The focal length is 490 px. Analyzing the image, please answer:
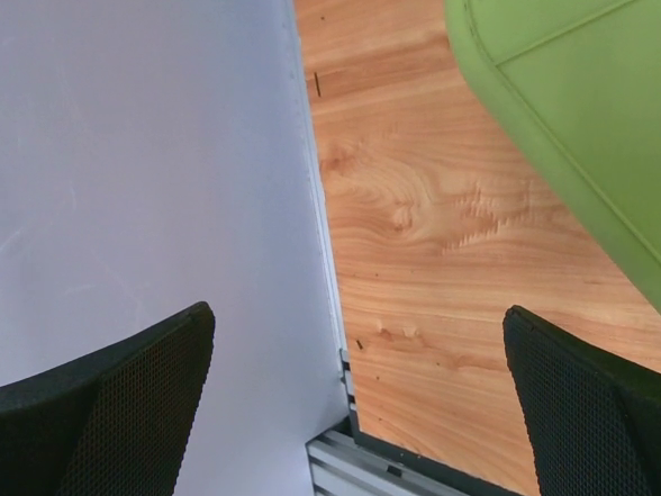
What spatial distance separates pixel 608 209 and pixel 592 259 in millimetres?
92

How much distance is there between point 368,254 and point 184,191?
0.135 meters

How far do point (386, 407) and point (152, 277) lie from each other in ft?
0.606

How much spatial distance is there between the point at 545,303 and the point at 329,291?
0.741 feet

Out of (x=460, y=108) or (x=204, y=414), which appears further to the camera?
(x=204, y=414)

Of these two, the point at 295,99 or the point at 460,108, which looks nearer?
the point at 460,108

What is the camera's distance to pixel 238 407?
382 millimetres

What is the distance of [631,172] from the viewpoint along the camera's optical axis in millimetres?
129

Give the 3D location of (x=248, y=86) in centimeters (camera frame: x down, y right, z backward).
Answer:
(-12.2, -6.1, -37.1)

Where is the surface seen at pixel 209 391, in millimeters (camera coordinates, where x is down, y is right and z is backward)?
(107, -89, -364)

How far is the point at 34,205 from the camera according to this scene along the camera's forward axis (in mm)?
282

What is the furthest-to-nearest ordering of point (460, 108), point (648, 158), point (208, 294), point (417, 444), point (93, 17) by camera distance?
point (208, 294) > point (417, 444) > point (93, 17) > point (460, 108) > point (648, 158)

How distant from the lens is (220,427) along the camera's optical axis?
371mm

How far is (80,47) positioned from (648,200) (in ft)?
1.006

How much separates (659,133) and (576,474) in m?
0.089

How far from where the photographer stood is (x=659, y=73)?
0.391ft

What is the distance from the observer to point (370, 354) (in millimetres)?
342

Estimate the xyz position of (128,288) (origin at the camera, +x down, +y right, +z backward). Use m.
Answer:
(0.026, -0.130, -0.320)

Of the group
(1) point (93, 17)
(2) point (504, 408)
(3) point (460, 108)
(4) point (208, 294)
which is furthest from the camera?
(4) point (208, 294)

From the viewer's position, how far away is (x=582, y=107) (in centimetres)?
13.4

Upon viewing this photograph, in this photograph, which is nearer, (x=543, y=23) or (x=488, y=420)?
(x=543, y=23)

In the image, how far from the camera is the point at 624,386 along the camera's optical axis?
80 mm

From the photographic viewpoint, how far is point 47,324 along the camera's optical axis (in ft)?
0.949
